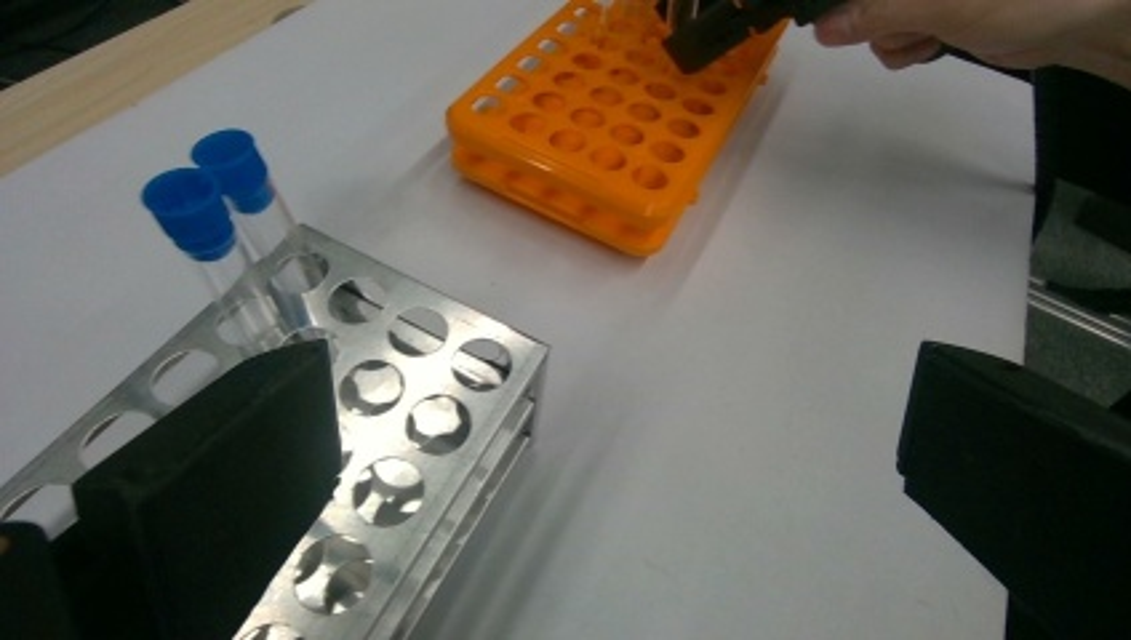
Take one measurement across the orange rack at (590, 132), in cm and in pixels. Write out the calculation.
Physical size ~ 12.4 cm
Opposite edges: (516, 48), (718, 145)
Size in the image = sqrt((718 - 516)**2 + (145 - 48)**2) = 224 px
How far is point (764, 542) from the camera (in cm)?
23.3
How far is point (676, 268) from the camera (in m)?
0.308
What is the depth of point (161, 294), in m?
0.265
